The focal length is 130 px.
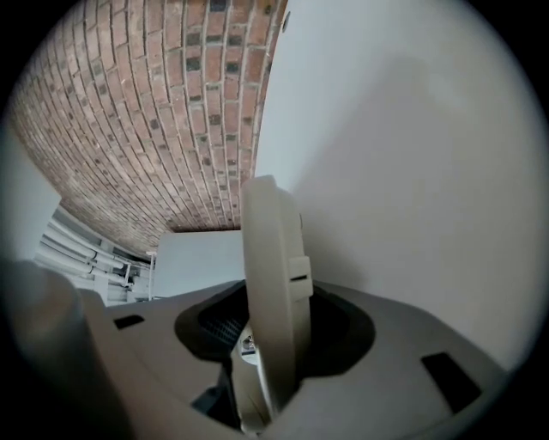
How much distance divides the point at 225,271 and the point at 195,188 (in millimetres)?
563

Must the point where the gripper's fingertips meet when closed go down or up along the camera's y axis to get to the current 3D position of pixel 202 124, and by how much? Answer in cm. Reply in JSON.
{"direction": "up", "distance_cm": 38.3}

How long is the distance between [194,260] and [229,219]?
39.4 cm

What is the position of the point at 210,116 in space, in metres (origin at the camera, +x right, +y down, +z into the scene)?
(-0.215, -0.345, 0.345)

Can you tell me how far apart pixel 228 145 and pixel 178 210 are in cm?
59.1

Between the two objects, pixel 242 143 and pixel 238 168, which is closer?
pixel 242 143

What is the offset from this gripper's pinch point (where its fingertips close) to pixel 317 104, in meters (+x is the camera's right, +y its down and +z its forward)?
(0.055, -0.178, 0.004)

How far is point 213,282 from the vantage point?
2.507ft

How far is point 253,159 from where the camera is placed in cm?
54.2

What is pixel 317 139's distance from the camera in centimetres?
12.4

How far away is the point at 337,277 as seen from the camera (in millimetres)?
107

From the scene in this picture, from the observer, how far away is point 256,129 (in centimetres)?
42.3

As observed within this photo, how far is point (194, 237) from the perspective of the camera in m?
0.88

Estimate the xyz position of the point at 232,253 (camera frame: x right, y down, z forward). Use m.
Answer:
(-0.302, 0.254, 0.889)

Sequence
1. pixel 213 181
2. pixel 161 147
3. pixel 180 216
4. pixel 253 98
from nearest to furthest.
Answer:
pixel 253 98 < pixel 161 147 < pixel 213 181 < pixel 180 216

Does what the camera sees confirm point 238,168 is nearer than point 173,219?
Yes

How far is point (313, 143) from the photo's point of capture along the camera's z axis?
13.2 centimetres

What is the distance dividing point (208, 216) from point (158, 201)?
343 millimetres

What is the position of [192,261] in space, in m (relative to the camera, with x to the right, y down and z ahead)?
(-0.571, 0.302, 0.797)

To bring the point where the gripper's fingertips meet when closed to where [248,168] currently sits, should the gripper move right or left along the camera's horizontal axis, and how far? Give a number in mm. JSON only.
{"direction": "left", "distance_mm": 115}

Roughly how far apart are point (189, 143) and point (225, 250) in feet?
2.33

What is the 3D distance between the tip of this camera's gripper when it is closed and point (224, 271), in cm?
84.3

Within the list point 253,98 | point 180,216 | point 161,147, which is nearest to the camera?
point 253,98

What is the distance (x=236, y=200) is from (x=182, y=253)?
564 millimetres

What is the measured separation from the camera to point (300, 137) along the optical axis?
15.8cm

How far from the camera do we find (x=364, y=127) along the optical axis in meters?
0.07

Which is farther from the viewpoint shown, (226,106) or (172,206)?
(172,206)
